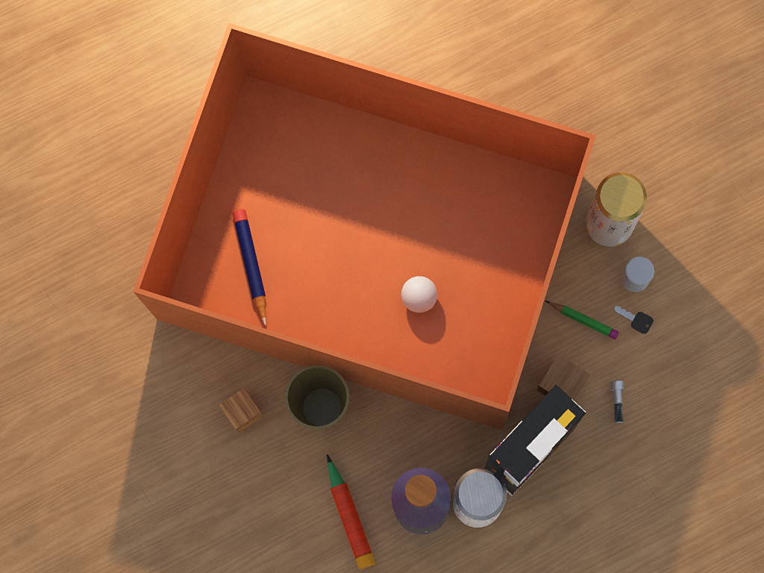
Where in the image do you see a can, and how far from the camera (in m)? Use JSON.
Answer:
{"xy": [479, 497], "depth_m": 1.871}

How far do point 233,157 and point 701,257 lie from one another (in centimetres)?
53.3

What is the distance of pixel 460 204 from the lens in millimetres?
2062

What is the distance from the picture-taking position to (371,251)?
2.054m

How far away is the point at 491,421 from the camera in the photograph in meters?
1.976

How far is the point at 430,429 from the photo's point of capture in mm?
2019

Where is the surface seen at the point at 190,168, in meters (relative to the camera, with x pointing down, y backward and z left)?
(-0.124, -1.948, 0.201)

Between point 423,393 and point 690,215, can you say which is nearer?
point 423,393

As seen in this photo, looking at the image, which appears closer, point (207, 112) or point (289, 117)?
point (207, 112)

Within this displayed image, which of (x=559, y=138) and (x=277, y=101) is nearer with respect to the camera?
(x=559, y=138)

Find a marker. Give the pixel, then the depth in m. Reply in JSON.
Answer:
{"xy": [250, 261], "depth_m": 2.040}

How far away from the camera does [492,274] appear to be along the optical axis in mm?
2046

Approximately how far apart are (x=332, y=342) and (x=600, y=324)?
0.294 metres

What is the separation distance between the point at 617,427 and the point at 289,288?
39.1 centimetres

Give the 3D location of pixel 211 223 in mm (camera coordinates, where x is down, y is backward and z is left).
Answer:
(-70, -2065, 190)

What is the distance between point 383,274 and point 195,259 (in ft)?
0.686

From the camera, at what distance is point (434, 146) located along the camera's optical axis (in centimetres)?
207.5

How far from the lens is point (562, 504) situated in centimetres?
200.1

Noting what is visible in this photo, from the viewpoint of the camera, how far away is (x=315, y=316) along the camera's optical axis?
2042 mm
